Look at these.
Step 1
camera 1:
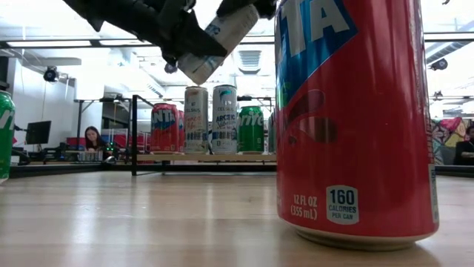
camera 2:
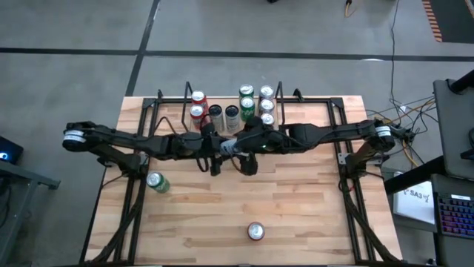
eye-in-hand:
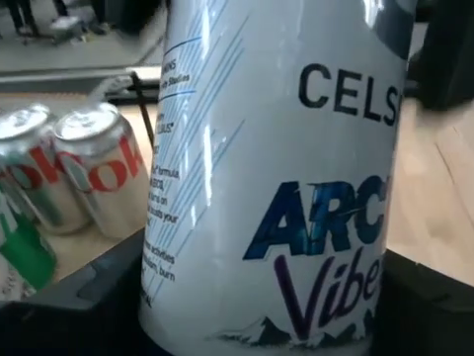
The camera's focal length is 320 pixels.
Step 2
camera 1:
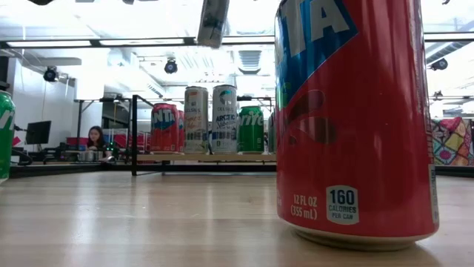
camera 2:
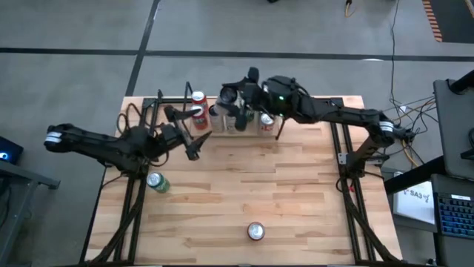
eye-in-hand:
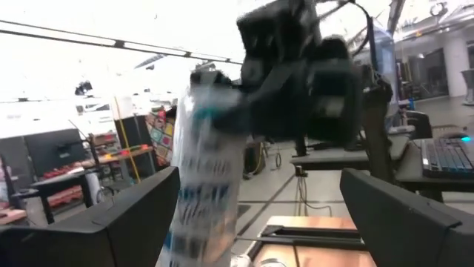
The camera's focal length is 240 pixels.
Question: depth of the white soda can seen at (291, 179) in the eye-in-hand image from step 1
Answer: 2.3 inches

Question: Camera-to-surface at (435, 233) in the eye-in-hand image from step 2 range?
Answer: 2.4 inches

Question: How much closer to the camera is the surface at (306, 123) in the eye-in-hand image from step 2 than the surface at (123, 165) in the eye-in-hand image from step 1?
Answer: 3.0 inches

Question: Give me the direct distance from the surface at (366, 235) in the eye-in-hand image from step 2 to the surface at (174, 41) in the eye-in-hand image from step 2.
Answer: 162.2 inches

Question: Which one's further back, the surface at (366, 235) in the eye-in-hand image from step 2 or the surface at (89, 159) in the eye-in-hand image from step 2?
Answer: the surface at (89, 159) in the eye-in-hand image from step 2

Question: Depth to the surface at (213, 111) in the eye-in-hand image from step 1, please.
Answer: 2.4 inches

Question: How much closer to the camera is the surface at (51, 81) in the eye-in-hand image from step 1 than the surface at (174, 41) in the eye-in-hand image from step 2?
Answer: 36.0 inches

